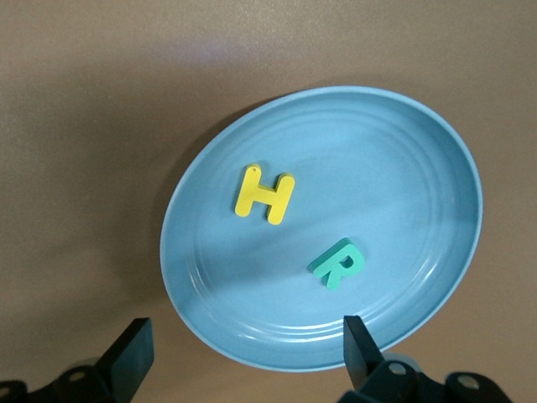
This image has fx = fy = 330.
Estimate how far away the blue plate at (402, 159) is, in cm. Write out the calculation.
Physical size: about 19.2 cm
Edges: (165, 286), (477, 169)
Size in pixels = sqrt((477 - 165)^2 + (286 - 169)^2) = 333 px
Depth = focal length * physical size / size in pixels = 330 * 19.2 / 333 = 19.0 cm
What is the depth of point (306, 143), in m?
0.186
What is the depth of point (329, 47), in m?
0.172
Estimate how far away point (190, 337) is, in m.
0.239
